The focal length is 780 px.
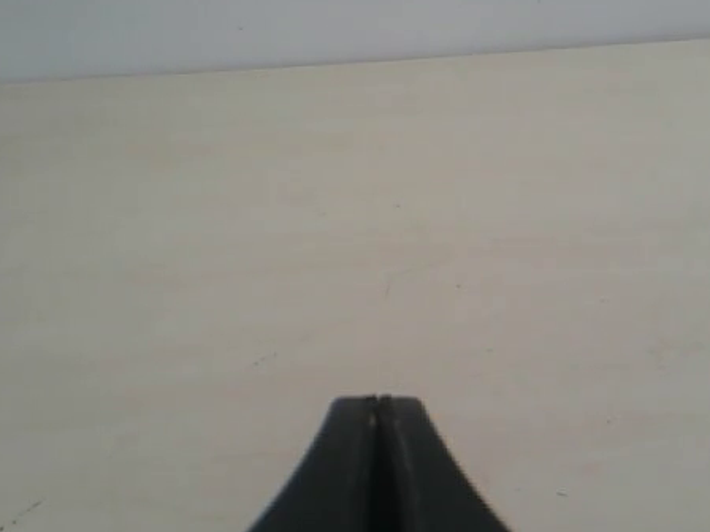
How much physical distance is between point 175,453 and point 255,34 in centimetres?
42.8

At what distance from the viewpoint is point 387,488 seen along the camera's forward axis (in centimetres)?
9.4

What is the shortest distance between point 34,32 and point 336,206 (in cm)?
33.5

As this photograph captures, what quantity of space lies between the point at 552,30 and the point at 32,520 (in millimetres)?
566

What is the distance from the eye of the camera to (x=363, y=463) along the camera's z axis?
0.095 m

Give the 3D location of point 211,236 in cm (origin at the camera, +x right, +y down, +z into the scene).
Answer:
(-8.8, -1.8, 47.9)

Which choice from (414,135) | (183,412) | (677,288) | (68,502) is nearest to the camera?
(68,502)

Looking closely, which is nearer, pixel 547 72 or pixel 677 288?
pixel 677 288

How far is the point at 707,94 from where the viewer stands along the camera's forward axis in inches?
23.94

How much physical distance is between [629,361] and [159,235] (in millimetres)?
282

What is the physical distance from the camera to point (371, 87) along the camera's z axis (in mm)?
644

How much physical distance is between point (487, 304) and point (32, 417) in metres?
0.230

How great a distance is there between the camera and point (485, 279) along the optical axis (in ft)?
1.424

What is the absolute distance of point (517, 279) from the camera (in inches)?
17.05

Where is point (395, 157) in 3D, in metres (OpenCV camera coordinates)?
(0.029, -0.077, 0.548)

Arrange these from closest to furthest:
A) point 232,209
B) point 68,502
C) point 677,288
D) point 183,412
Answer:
point 68,502 < point 183,412 < point 677,288 < point 232,209

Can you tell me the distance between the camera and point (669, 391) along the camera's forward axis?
0.363 m

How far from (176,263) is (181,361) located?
8.4cm

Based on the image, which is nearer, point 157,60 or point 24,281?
point 24,281

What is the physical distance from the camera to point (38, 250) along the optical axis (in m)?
0.474

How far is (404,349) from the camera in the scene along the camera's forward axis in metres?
0.392

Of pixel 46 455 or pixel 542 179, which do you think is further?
pixel 542 179

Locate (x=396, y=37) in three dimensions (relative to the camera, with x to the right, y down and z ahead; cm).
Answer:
(3.7, -20.1, 68.0)
